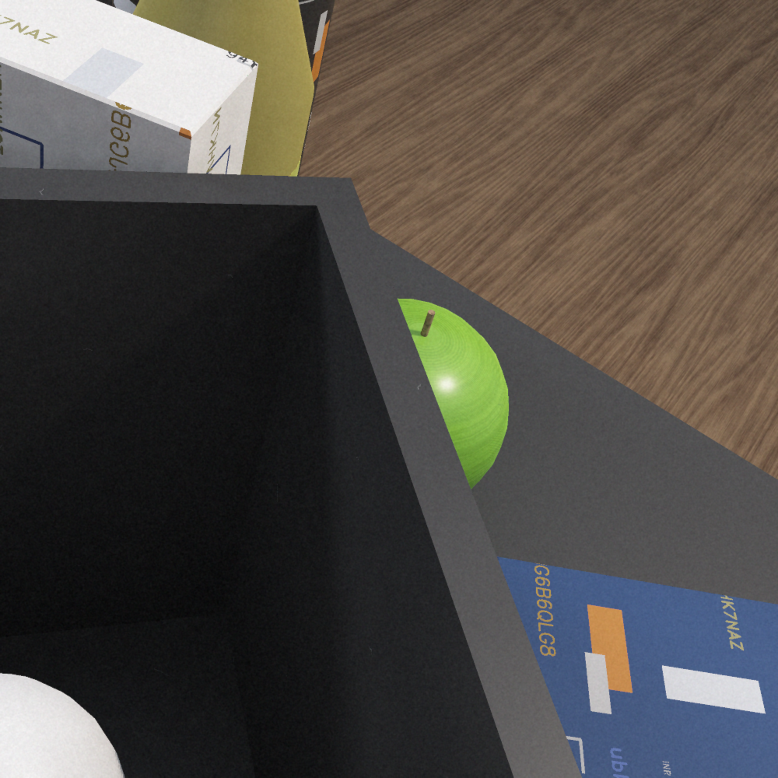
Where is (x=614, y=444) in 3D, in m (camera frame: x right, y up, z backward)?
(0.094, -0.023, -0.460)

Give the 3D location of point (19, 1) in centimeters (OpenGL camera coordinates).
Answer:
(-8.6, 9.0, -25.6)

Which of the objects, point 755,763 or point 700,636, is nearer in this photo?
point 755,763

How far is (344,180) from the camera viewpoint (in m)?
0.251

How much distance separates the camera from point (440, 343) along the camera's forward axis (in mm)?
369

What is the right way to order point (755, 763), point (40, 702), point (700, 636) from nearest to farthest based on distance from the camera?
1. point (40, 702)
2. point (755, 763)
3. point (700, 636)

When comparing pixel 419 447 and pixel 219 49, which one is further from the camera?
pixel 219 49

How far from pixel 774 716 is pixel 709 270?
205.6cm

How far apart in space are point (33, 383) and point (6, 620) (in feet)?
0.341

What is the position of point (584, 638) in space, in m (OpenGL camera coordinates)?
(0.055, -0.070, -0.310)

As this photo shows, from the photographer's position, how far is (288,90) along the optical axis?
0.317 meters

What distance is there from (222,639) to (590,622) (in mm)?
118

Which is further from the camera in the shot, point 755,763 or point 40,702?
point 755,763

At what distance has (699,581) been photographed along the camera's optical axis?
0.419 m

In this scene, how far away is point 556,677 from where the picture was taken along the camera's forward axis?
0.981 feet

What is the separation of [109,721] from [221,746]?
34 millimetres

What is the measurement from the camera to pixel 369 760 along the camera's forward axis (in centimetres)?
22.2

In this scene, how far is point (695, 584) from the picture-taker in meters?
0.417

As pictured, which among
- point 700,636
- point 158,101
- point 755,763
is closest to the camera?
point 158,101

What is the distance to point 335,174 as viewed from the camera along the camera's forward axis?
7.179 feet

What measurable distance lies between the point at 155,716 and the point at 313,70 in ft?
0.735

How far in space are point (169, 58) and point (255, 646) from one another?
16.4cm

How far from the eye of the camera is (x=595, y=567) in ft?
1.351
